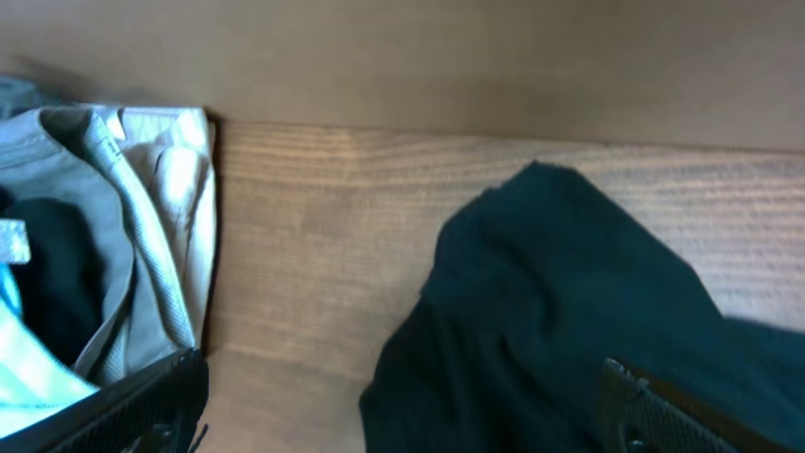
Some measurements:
### Left or right: where is the black garment at x=59, y=276 relative to the jaws?
Left.

### If the hand keeps moving straight where it points, how far until the fingertips are level with the black garment at x=59, y=276?
Around 119 millimetres.

